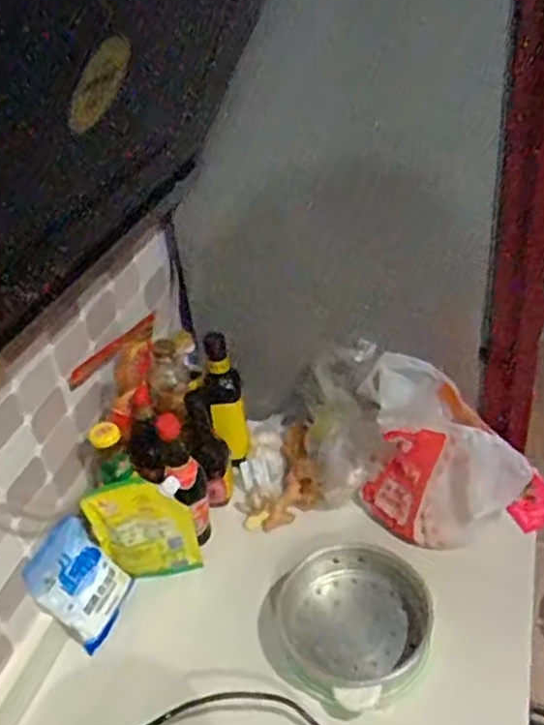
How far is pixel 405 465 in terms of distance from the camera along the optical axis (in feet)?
3.264

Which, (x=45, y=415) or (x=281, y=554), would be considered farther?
(x=281, y=554)

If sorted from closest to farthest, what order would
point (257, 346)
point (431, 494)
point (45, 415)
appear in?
point (45, 415) < point (431, 494) < point (257, 346)

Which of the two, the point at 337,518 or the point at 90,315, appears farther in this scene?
the point at 337,518

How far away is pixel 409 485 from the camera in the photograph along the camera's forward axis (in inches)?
39.30

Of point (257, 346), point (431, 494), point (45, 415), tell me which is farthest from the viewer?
point (257, 346)

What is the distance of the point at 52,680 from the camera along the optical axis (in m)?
0.927

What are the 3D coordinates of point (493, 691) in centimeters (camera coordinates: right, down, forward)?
(27.9, 41.5, 92.3)

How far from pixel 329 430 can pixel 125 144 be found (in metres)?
0.517

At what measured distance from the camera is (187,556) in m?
1.001

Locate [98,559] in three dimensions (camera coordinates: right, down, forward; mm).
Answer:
(-230, 261, 952)

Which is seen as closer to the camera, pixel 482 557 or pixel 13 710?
pixel 13 710

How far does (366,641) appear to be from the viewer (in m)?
0.949

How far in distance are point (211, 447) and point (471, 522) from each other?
0.390m

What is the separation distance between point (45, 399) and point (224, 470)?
33.3cm

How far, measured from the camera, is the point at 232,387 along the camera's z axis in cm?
107.6

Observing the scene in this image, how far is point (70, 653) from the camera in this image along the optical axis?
0.937 metres

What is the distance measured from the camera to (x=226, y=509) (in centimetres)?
108.6

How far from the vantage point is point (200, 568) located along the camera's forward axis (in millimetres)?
1014

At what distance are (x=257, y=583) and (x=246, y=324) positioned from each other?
41.3 cm

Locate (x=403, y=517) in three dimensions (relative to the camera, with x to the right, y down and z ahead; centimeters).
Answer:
(18.6, 22.0, 102.7)

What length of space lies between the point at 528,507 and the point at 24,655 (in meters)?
0.713

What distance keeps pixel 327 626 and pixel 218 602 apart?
0.160 m
